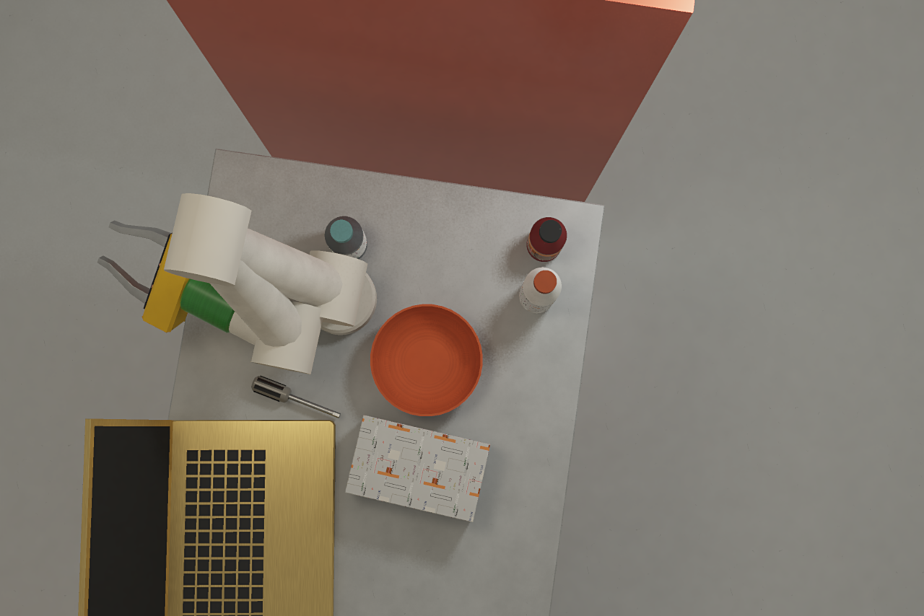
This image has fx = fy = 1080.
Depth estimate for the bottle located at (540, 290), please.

Roughly 1.41 m from the viewpoint.

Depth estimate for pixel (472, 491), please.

Roughly 1.47 m from the viewpoint.

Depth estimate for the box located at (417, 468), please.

Roughly 1.47 m from the viewpoint.

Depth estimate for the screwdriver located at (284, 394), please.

Roughly 1.53 m from the viewpoint.

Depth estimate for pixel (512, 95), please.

Roughly 1.47 m from the viewpoint.

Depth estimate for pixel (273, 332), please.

Roughly 1.34 m from the viewpoint.

